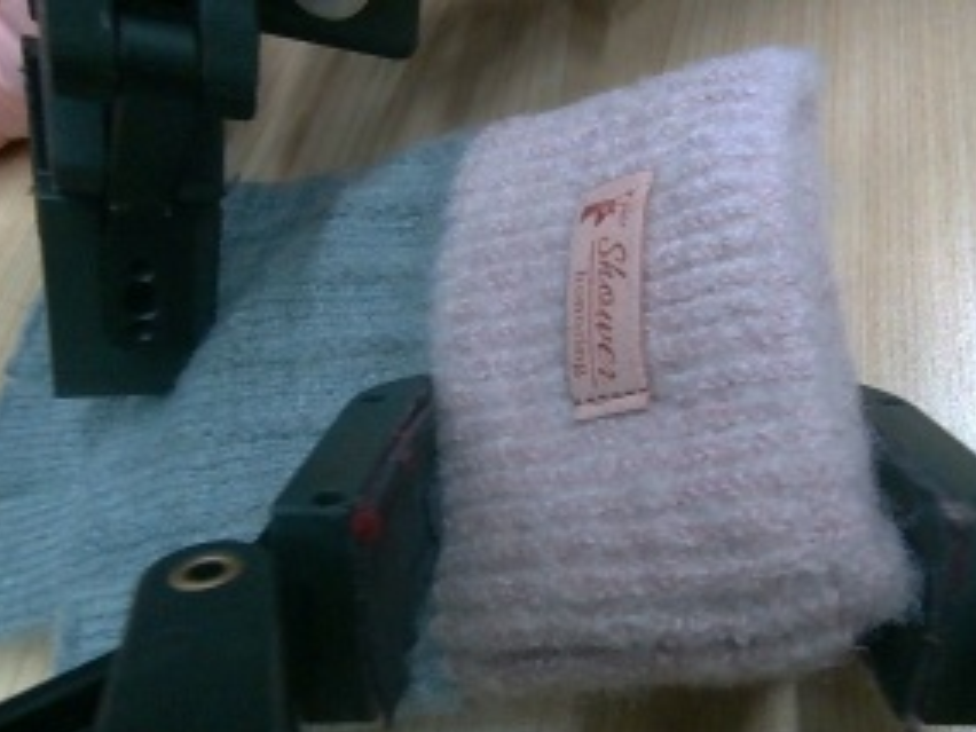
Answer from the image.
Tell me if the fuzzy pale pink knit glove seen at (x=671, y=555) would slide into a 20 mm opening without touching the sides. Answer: no
